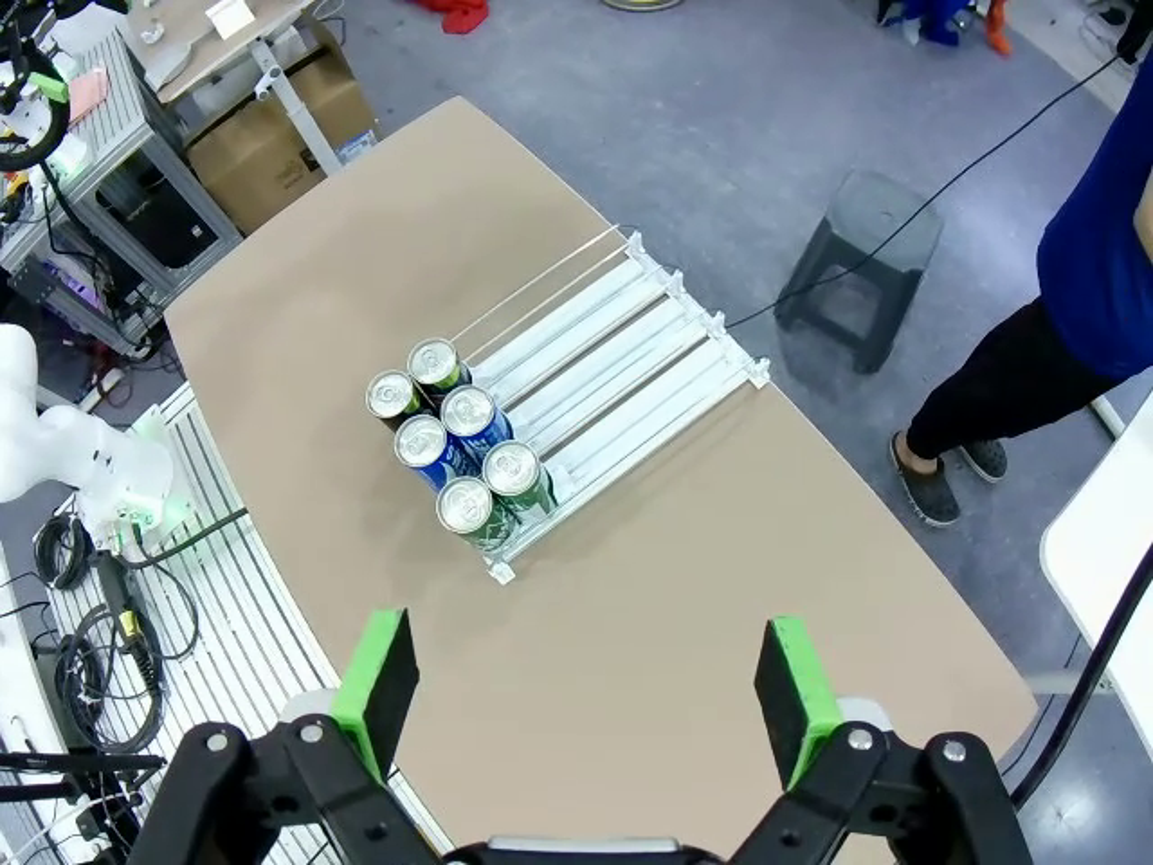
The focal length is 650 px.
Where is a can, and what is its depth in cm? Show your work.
Pixel: (471, 512)
Endpoints: (456, 532), (493, 495)
Apparent size = sqrt((493 - 456)^2 + (532 - 495)^2) = 52 px
Physical size ≈ 4.7 cm
Distance from the camera = focal length * physical size / apparent size = 650 * 4.7 / 52 = 58.8 cm
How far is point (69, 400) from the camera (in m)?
1.85
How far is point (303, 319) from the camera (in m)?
0.83
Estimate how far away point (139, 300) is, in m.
1.75
